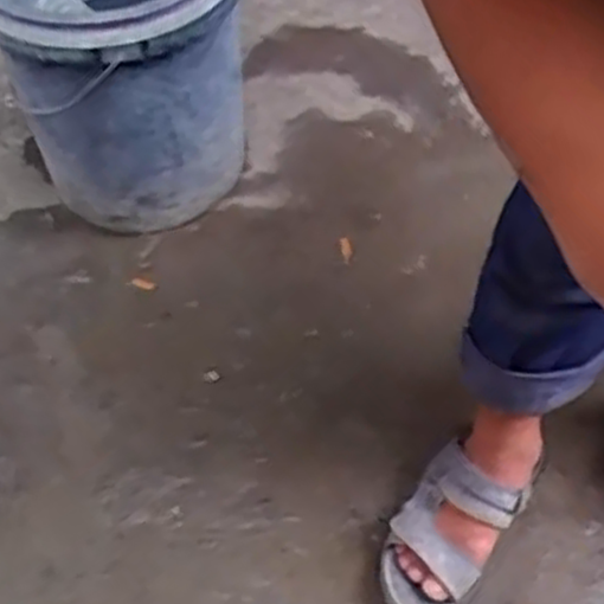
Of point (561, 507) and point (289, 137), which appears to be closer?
point (561, 507)

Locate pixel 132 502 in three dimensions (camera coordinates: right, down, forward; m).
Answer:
(-0.189, 0.223, 1.026)

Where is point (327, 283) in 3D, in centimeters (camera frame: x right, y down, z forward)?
(3.3, -2.4, 119.3)

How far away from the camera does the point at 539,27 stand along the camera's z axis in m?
0.395

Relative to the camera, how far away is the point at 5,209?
50.06 inches

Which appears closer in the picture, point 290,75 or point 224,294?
point 224,294

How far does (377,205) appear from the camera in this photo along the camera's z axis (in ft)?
4.195

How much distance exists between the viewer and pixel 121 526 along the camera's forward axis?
3.324ft

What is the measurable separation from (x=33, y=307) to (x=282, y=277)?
1.078 feet

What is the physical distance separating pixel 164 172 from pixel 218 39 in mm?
203

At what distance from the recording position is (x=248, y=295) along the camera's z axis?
117.4cm

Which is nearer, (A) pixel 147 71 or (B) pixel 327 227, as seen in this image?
(A) pixel 147 71

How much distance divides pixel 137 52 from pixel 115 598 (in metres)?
0.574

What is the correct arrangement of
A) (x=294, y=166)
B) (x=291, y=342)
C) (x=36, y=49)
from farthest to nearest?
(x=294, y=166) → (x=291, y=342) → (x=36, y=49)

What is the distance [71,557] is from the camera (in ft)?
3.272

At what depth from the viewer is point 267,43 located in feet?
4.785

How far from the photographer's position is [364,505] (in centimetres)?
102.4

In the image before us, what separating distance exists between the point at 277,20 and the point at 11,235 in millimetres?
576

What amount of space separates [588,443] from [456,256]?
30.3cm

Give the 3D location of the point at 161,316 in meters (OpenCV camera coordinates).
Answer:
(-0.176, 0.018, 1.155)

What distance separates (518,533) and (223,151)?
58.3cm

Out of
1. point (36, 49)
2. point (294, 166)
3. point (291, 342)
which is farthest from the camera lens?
point (294, 166)

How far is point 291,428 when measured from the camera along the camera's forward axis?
1.079 m
